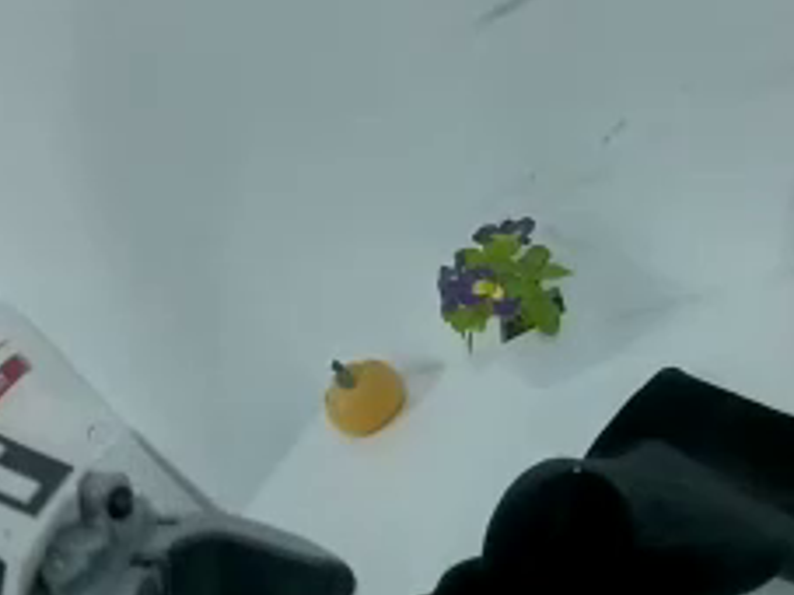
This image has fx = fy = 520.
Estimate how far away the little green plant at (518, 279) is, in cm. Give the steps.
True span ≈ 11.4 cm
Edge pixels: (438, 292), (569, 271)
Span in the image = √((569 - 438)² + (292 - 271)²) = 133 px
Depth = focal length × true span / span in the image = 520 × 11.4 / 133 = 44.6 cm
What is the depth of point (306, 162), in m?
0.544
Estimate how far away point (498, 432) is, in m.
0.486
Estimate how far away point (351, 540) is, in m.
0.469
